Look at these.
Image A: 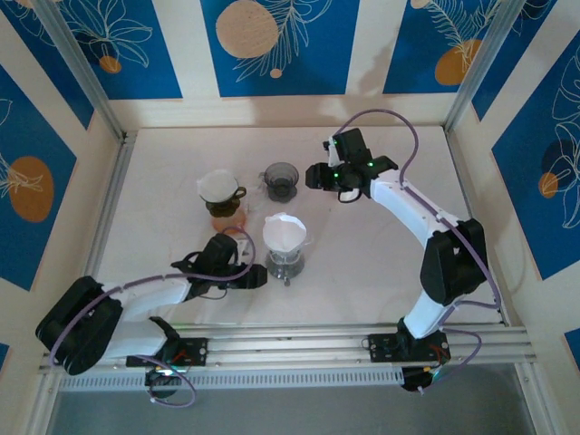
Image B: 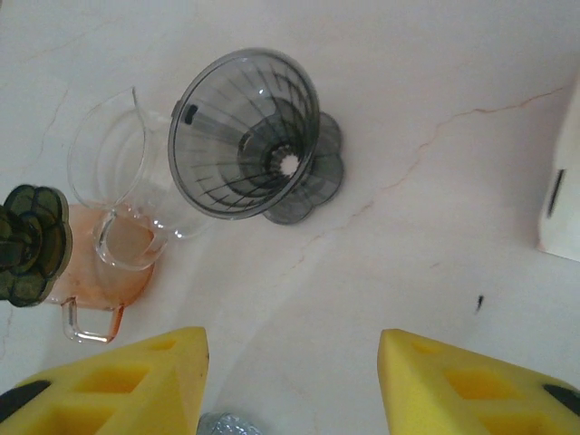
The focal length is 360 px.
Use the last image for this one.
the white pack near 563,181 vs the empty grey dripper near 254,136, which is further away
the empty grey dripper
